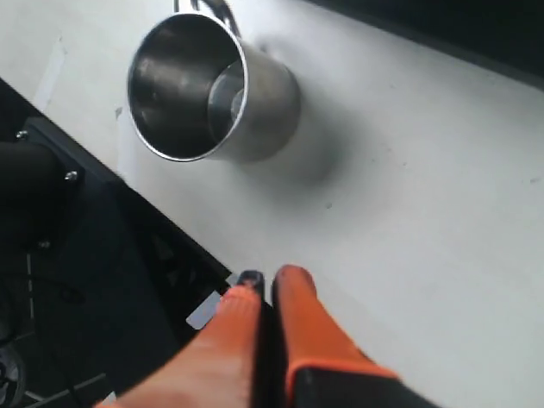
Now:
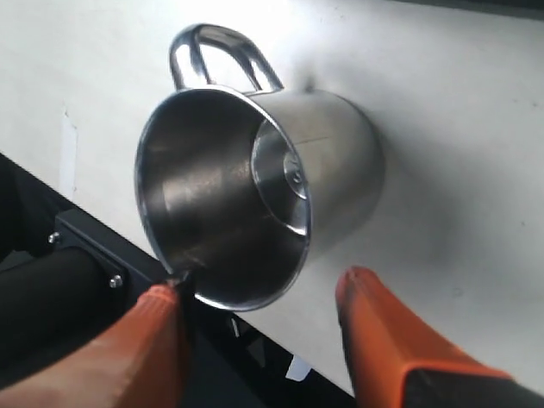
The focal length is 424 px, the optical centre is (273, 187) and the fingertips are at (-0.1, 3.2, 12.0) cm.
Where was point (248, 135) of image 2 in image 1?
[216, 69]
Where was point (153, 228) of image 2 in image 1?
[131, 89]
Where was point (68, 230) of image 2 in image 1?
[36, 131]
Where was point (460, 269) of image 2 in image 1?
[332, 190]
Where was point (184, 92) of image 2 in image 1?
[193, 14]
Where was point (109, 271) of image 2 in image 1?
[67, 166]
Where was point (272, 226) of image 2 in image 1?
[207, 136]
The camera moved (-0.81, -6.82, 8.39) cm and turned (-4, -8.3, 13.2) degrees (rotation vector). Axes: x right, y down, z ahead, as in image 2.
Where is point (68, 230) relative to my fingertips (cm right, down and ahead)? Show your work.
In image 1: (36, 131)
Lens distortion: small
Corrected for the turn = (36, 131) rotated by (4, 8.3, -13.2) degrees = (100, 151)
Shift in y = 151 − 230 = -79 px
Pixels from centre = 151 − 187 = -36 px
Depth = (focal length × move down − pixels from centre × move ahead) / shift = (424 × (-6.82) − (-36) × 8.39) / (-79) = (-2891.68 − (-302.04)) / (-79) = -2589.64 / (-79) = 32.8 cm
Right of the camera ≈ -15.7 cm
Down from the camera ≈ 3.3 cm
Offset = (right, down, depth) − fingertips = (-15.7, 3.3, 32.8) − (-0.1, 3.2, 12.0) = (-15.6, 0.1, 20.8) cm
Would closing now pinch that exact spot? no
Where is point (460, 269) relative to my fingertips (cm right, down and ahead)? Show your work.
In image 1: (332, 190)
Lens distortion: small
Corrected for the turn = (332, 190) rotated by (4, 8.3, -13.2) degrees = (392, 139)
Shift in y = 139 − 269 = -130 px
Pixels from centre = 139 − 187 = -48 px
Depth = (focal length × move down − pixels from centre × move ahead) / shift = (424 × (-6.82) − (-48) × 8.39) / (-130) = (-2891.68 − (-402.72)) / (-130) = -2488.96 / (-130) = 19.1 cm
Right of the camera = (x − centre x) × depth / focal length = (460 − 273) × 19.1 / 424 = 8.4 cm
Down from the camera = (y − centre y) × depth / focal length = (269 − 187) × 19.1 / 424 = 3.7 cm
Offset = (right, down, depth) − fingertips = (8.4, 3.7, 19.1) − (-0.1, 3.2, 12.0) = (8.5, 0.5, 7.1) cm
Would closing now pinch that exact spot? no
